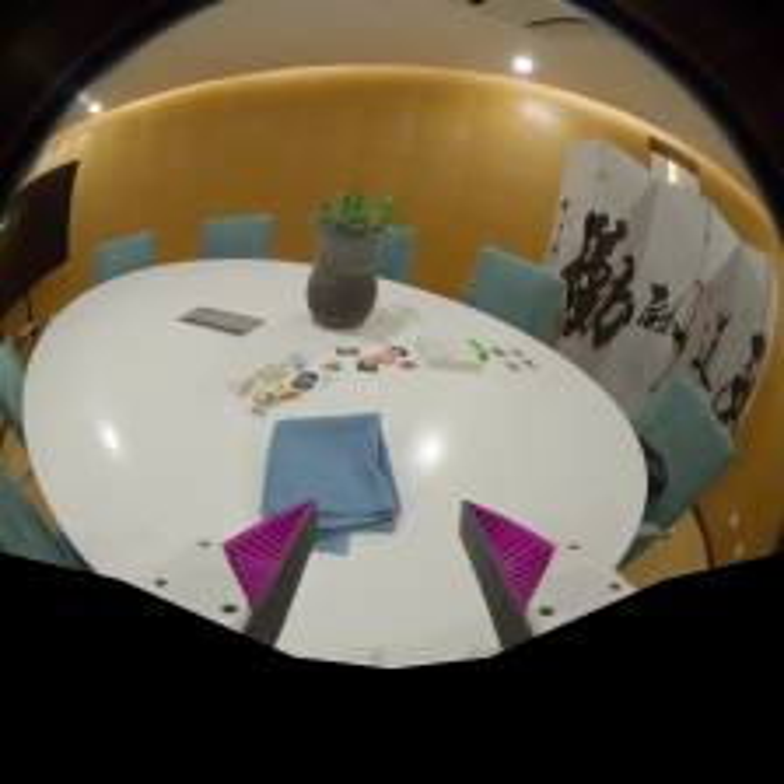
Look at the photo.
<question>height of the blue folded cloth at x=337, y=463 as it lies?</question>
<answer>Approximately 6.1 centimetres</answer>
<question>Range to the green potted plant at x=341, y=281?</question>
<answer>Approximately 74.9 centimetres</answer>
